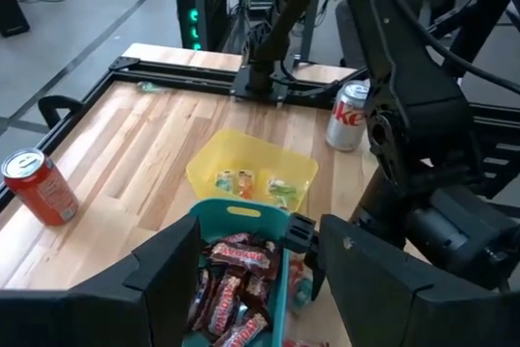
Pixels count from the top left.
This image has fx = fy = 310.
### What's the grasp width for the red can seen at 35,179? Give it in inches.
2.6 inches.

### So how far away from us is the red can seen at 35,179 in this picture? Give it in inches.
16.7 inches.

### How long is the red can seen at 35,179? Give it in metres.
0.127 metres.

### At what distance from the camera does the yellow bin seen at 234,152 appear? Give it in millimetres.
574 millimetres.

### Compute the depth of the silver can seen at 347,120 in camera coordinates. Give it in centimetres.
54.8 centimetres.

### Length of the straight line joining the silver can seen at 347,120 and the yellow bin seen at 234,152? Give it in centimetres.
20.8 centimetres.

